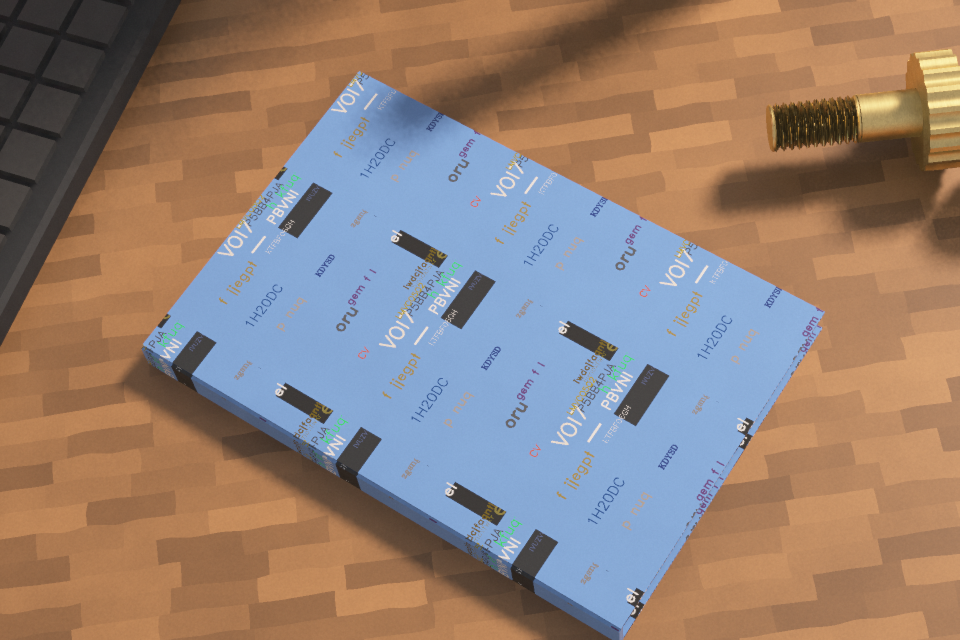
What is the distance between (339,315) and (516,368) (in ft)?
0.20

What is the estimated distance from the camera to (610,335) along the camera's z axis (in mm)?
626

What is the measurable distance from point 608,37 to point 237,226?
0.477ft

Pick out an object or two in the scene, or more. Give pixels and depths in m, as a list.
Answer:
- book [488, 350]: 0.626 m

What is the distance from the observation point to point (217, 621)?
605 millimetres

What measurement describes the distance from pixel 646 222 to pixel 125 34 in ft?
0.64

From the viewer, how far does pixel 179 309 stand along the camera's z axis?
0.64 m

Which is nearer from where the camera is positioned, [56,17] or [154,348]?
[154,348]

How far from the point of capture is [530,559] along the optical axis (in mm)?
594

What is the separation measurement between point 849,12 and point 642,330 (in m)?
0.15

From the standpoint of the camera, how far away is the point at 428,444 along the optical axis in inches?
24.15

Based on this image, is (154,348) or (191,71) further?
(191,71)

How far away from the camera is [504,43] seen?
2.276 ft

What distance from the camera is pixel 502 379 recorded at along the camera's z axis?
24.47 inches

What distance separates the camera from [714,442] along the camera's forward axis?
23.87 inches

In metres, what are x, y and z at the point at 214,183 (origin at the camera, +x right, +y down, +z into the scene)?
(-0.090, -0.046, 0.677)

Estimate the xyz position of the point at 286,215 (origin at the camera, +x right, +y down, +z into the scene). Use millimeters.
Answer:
(-63, -34, 655)

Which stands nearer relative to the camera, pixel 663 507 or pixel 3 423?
pixel 663 507
